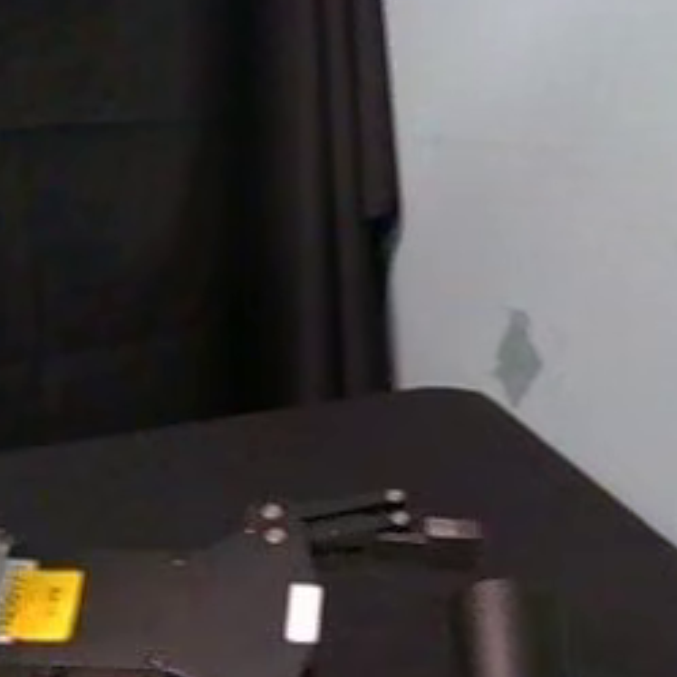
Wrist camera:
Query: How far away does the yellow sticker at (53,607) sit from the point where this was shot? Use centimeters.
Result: 30.8
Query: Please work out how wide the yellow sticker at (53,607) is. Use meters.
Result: 0.020
